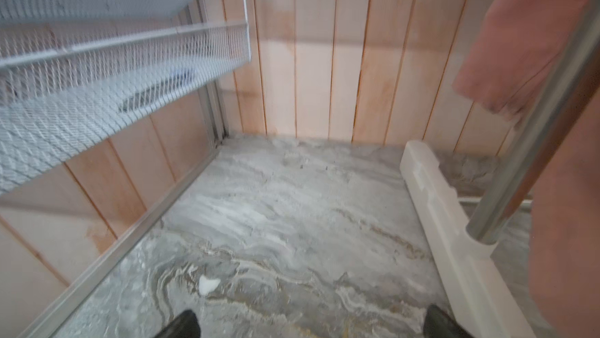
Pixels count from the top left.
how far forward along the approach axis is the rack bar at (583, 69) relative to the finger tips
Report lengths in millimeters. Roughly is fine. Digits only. 59
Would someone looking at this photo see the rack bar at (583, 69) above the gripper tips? yes
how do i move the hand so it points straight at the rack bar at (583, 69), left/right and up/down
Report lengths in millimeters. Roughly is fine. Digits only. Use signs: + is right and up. +131, +85
